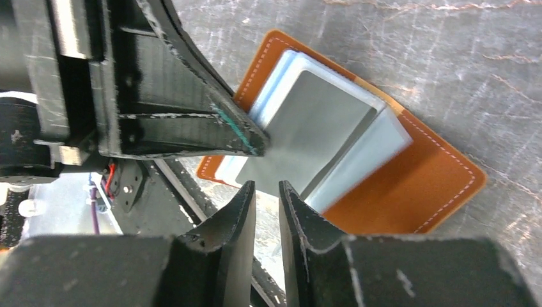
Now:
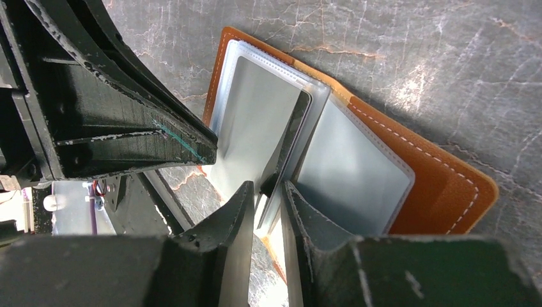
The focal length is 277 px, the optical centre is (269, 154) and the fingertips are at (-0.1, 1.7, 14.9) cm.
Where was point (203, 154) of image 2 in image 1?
[254, 144]
